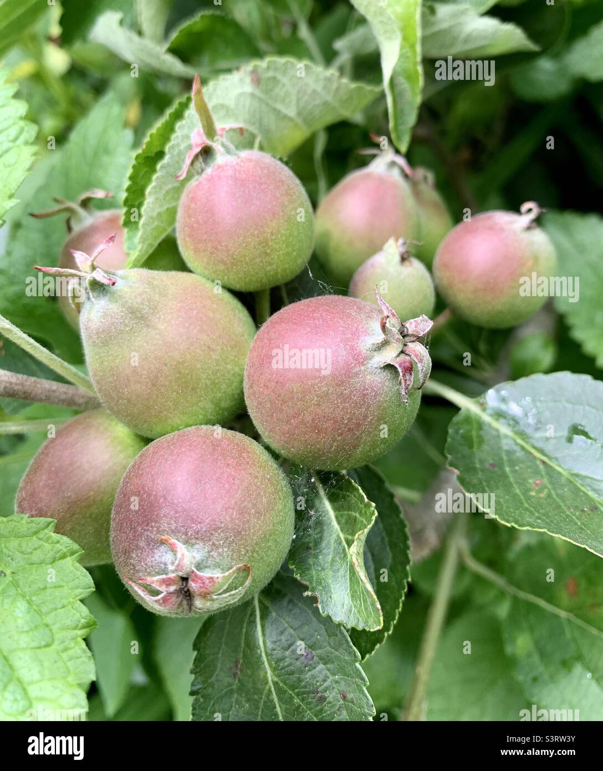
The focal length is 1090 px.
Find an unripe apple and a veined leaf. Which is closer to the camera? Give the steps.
Unripe apple: at (162, 345), depth ≈ 18.5 cm
Veined leaf: at (276, 662), depth ≈ 20.8 cm
Compare the depths: 18.5 < 20.8
Answer: unripe apple
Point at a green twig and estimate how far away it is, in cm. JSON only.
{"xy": [434, 622], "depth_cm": 26.0}
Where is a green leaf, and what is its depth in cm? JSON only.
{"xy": [262, 115], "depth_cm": 22.6}
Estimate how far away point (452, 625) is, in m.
0.278
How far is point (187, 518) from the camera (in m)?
0.172
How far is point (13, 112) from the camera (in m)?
0.210
